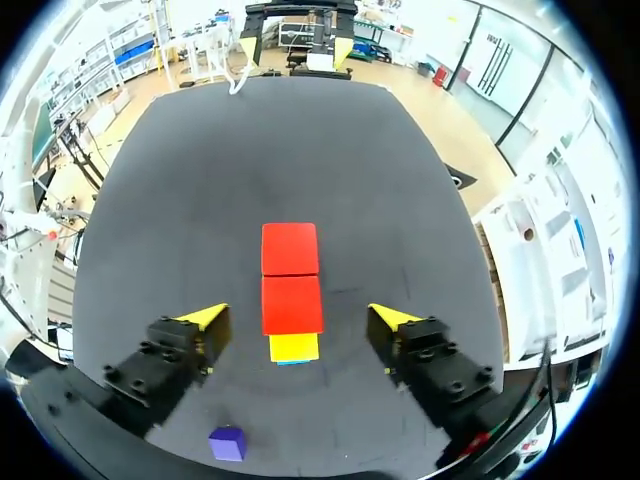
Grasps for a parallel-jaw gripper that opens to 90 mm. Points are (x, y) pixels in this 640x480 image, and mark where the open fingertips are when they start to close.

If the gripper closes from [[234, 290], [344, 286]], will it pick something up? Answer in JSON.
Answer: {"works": true}

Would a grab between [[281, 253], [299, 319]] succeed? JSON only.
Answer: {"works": false, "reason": "too_narrow"}

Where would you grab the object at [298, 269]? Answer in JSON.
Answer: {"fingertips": [[249, 287], [330, 285]]}

